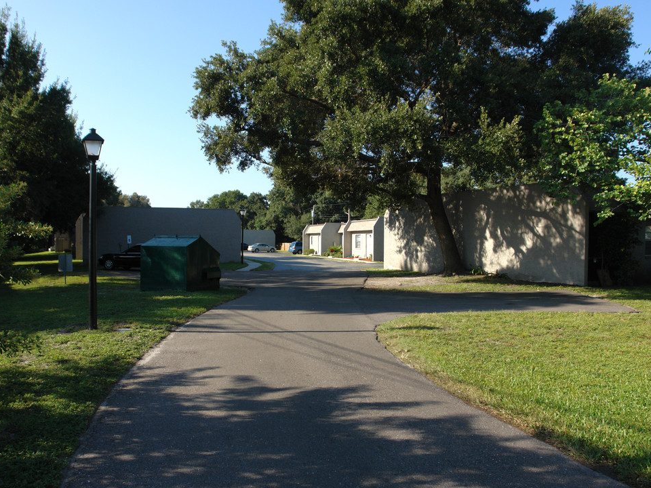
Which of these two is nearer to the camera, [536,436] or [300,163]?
[536,436]

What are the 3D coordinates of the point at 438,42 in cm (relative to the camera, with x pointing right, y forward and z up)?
(397, 1698, 711)

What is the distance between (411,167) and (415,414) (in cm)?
1414

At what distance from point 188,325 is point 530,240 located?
13854mm

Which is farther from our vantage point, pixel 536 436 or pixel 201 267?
pixel 201 267

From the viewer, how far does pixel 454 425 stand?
4.55m

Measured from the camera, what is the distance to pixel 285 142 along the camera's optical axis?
18.1 meters

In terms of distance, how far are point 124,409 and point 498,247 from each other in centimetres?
1775

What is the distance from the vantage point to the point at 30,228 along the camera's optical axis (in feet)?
17.5

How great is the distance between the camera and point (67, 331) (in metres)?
8.72

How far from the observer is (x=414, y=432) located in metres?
4.37

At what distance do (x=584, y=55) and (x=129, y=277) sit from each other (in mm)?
20450

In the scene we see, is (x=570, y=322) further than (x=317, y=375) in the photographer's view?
Yes

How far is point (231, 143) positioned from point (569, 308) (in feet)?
41.5

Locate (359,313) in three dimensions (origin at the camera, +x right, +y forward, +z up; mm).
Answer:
(799, 11472, -1662)

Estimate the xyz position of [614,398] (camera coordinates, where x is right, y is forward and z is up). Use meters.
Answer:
(3.06, 5.17, -1.64)

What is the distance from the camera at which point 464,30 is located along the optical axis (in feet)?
53.5

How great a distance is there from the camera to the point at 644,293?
1492cm

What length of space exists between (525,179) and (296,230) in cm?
4594

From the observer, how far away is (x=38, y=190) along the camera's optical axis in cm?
2256

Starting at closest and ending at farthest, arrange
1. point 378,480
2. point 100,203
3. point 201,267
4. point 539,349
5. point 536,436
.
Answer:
point 378,480, point 536,436, point 539,349, point 201,267, point 100,203

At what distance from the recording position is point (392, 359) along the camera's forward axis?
6987 millimetres

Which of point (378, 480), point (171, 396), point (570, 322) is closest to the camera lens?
point (378, 480)
